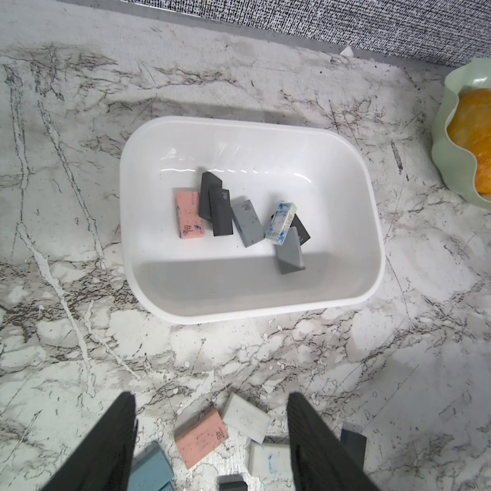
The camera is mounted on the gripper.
Tell me the end-effector-frame translation to the blue eraser at (x=152, y=473). [m]
0.044 metres to the left, 0.166 metres down, 0.061 metres forward

Give me the side offset to the black eraser at (x=210, y=179), measured from the fingertips. [m]
0.004 metres to the right

how far do I still have to push forward to be even with the pink eraser at (x=196, y=444)
[m]
0.078 metres

How far left or right should I steer the arm to line up with the pink eraser at (x=196, y=444)? [m]
0.009 metres to the left

